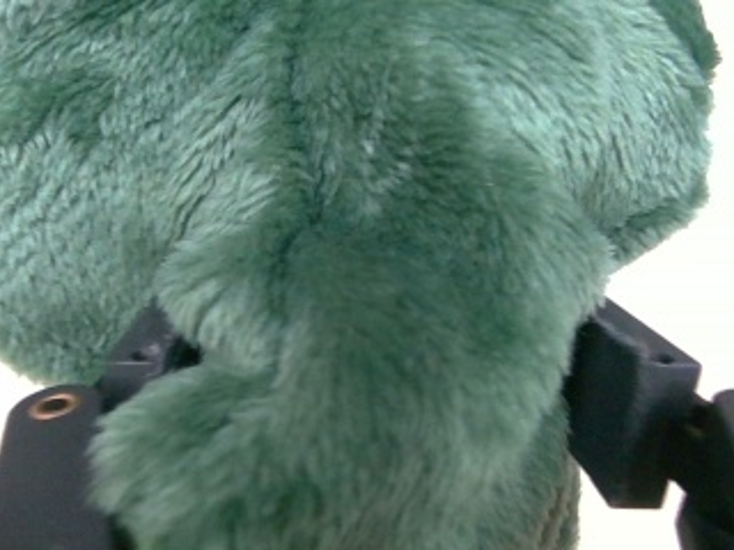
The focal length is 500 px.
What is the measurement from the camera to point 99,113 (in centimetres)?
7.6

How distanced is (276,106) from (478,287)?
39 mm

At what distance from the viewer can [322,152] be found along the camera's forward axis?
0.07m

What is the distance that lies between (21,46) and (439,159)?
6.9 centimetres

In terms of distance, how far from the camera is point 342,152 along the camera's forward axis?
0.07m

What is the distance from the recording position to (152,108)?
0.08m

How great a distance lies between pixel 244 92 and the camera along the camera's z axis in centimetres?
7.3

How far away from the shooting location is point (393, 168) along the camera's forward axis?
71 millimetres

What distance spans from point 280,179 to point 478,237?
0.094ft

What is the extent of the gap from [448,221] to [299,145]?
24 mm

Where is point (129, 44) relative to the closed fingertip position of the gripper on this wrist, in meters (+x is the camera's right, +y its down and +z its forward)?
(-0.038, -0.044, -0.039)

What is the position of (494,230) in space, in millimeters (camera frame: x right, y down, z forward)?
(17, -6, 69)

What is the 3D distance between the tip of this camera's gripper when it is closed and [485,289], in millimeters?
48

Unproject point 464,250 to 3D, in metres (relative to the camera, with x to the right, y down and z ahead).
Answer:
(0.013, -0.003, 0.069)

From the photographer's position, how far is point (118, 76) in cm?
7.6

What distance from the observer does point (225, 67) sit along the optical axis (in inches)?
2.93

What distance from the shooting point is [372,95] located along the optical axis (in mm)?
71

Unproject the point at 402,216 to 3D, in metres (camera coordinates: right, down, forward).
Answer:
(0.005, -0.008, 0.071)
